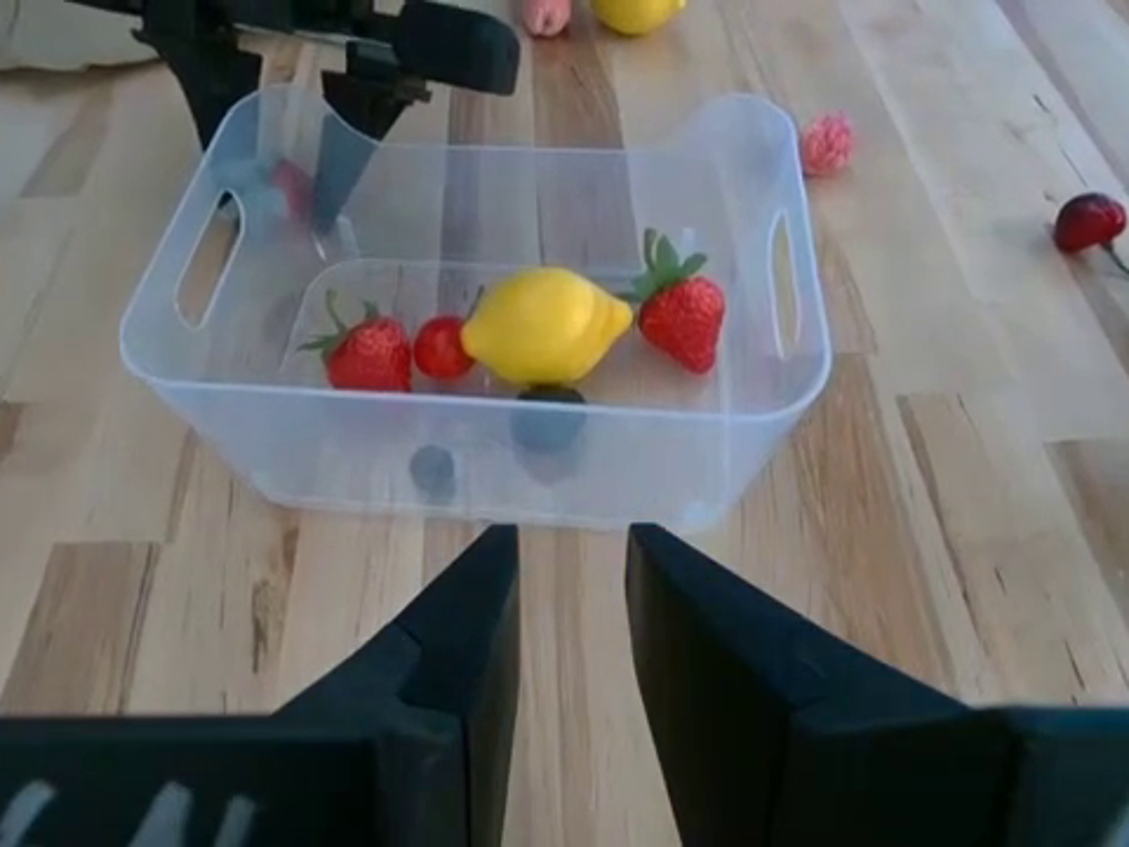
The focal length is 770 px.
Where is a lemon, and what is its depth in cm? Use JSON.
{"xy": [546, 325], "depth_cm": 27.0}
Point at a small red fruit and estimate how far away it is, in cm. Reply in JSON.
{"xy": [441, 356], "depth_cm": 28.8}
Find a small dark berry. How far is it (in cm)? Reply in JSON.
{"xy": [546, 427], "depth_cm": 20.6}
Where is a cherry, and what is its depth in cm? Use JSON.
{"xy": [1090, 219], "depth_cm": 31.7}
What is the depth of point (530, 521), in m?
0.27
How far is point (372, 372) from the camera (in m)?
0.28
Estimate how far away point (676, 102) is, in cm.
39.8
